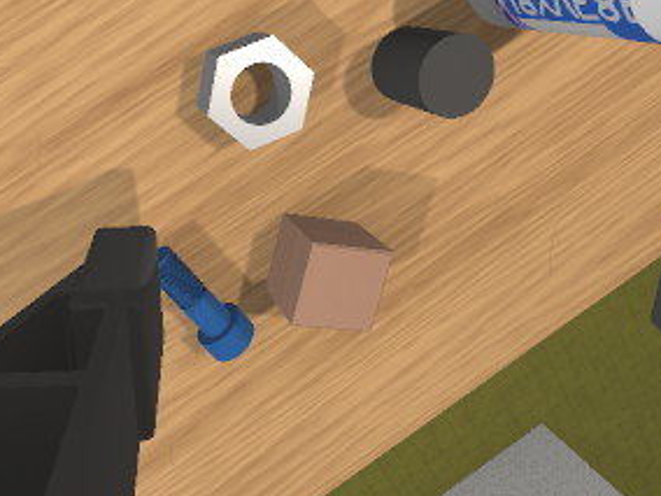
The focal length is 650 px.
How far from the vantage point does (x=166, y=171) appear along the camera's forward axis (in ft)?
0.699

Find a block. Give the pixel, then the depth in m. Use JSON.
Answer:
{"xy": [327, 273], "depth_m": 0.219}

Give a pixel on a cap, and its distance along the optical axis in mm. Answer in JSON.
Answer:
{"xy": [434, 71], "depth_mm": 204}

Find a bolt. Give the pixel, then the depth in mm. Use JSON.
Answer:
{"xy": [203, 308], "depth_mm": 222}

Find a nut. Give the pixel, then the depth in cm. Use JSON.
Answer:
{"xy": [282, 96], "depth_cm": 21.0}

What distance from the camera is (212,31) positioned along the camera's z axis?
20.1 cm

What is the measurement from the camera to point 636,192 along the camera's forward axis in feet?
0.991

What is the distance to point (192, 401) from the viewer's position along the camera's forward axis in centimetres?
25.3

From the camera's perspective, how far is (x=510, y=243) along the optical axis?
28.6cm
